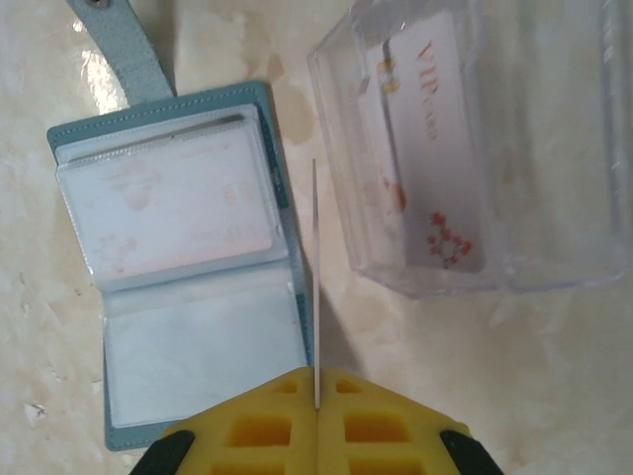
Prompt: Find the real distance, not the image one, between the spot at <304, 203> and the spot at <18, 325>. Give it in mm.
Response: Estimated: 166 mm.

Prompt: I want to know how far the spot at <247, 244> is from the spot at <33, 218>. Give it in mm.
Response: Roughly 111 mm.

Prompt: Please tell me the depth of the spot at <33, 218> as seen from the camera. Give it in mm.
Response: The depth is 191 mm.

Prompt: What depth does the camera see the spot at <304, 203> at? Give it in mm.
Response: 184 mm or so.

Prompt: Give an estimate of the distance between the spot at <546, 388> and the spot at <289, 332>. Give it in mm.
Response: 136 mm or so.

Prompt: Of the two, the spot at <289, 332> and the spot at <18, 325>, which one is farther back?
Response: Probably the spot at <18, 325>.

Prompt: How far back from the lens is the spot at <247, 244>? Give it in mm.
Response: Estimated at 178 mm.

